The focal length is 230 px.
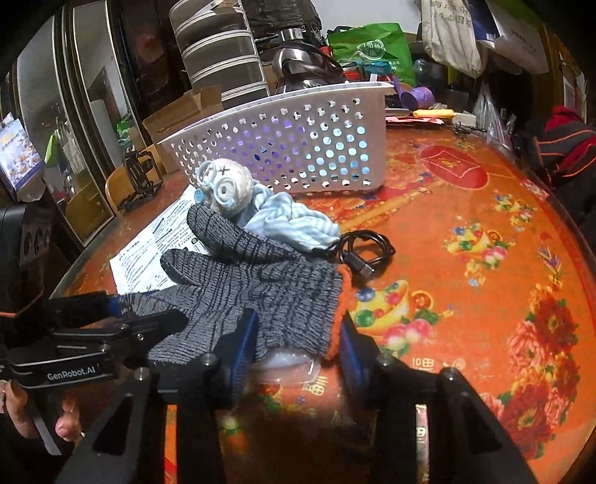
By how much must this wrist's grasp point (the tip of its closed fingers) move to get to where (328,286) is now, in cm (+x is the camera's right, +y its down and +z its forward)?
(1.8, -1.9, 0.2)

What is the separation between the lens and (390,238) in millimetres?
192

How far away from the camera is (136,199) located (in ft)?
1.491

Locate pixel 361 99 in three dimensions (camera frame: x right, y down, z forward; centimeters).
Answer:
(5.9, -13.8, 16.2)

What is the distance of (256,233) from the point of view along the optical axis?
15.9cm

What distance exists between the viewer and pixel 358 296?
0.158 m

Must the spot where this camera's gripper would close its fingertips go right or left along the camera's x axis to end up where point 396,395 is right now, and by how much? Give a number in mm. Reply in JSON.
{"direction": "right", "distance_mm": 32}

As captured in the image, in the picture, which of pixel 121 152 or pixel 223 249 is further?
pixel 121 152

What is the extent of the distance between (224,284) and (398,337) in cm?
13.0

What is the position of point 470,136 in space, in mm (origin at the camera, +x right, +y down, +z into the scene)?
(413, -282, 364)

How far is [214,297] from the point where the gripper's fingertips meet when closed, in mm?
71

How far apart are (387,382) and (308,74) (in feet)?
1.692

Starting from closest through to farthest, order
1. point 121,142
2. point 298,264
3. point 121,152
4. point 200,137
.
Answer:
point 298,264 < point 200,137 < point 121,152 < point 121,142

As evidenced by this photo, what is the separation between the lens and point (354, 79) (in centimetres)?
45.4

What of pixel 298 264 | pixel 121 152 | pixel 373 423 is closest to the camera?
pixel 373 423

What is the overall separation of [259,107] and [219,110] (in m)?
0.455

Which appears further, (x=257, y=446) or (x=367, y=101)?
(x=367, y=101)

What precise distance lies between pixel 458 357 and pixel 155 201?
22.16 inches

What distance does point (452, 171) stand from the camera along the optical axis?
25.4cm

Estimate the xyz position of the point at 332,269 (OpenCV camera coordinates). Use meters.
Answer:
(0.023, 0.009, 0.139)

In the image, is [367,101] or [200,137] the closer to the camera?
[367,101]

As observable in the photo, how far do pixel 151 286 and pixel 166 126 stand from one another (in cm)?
51.5

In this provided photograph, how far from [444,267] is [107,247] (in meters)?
0.540

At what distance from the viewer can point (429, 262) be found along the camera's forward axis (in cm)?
16.2

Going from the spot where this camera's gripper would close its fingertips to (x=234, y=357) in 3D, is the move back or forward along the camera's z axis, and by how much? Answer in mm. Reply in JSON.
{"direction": "back", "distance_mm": 48}

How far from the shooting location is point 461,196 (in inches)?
8.33

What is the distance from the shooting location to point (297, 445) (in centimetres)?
9.4
